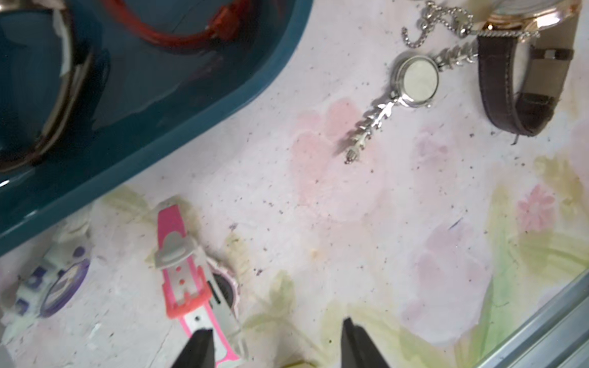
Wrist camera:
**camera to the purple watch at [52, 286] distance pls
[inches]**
The depth is 5.4 in.

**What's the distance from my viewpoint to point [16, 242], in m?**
Its depth is about 0.095 m.

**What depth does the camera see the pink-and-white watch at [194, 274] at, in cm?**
It's about 14.7 cm away.

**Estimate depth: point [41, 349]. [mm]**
Close to 170 mm.

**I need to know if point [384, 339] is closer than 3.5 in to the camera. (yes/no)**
No.

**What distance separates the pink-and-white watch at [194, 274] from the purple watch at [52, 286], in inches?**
Around 2.2 in.

